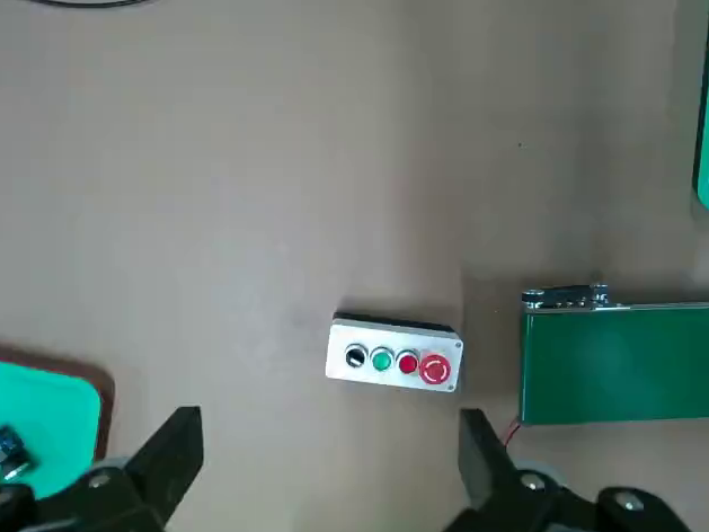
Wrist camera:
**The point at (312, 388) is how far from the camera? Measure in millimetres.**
630 mm

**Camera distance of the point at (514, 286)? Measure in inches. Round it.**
24 in

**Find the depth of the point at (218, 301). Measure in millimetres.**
613 mm

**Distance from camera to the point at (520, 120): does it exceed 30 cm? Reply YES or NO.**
YES

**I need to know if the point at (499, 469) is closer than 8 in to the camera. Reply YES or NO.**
YES

